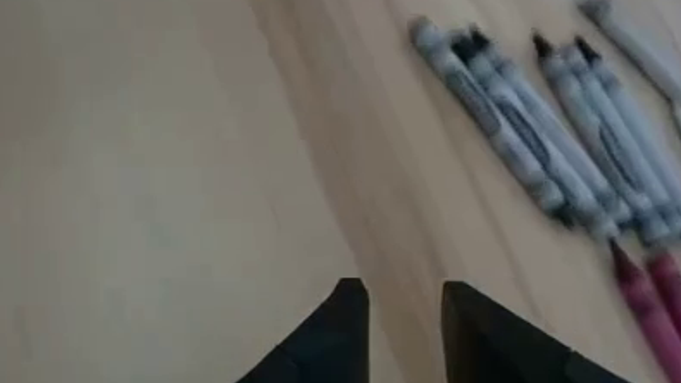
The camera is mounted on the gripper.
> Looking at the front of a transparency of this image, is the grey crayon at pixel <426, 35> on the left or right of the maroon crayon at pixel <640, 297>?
left
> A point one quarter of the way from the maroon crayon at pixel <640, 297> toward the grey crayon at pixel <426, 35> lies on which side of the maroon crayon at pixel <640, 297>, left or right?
left
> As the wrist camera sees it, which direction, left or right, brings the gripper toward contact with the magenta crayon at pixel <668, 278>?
right
